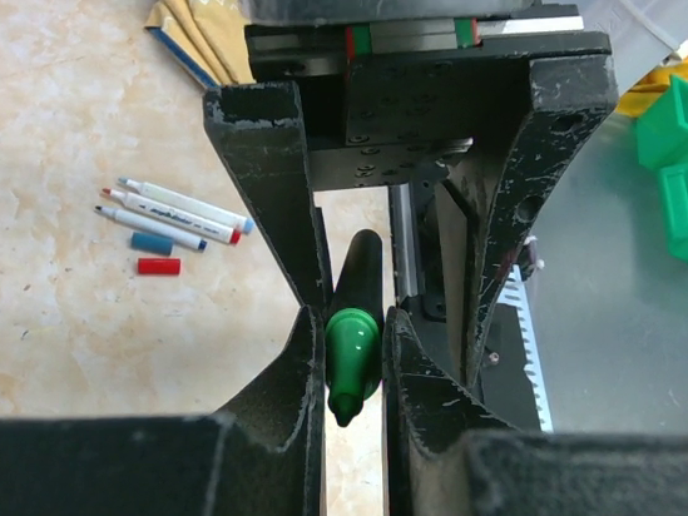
The depth of the spot at pixel column 534, row 61 is 4.7 in.
Comparing how far the spot at pixel column 172, row 170 and the spot at pixel column 356, row 353 are from the camera, the farther is the spot at pixel column 172, row 170.
The spot at pixel column 209, row 148 sits 19.4 in from the camera.
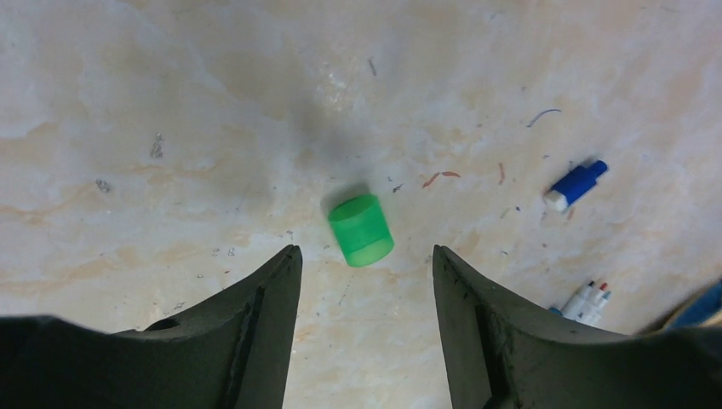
The depth of the spot at pixel column 401, row 279 is 8.8 in.
Comparing how far the spot at pixel column 84, row 241 and the spot at pixel column 581, row 95 are from the camera, the farther is the spot at pixel column 581, row 95.
The spot at pixel column 696, row 147 sits 10.4 in from the camera.
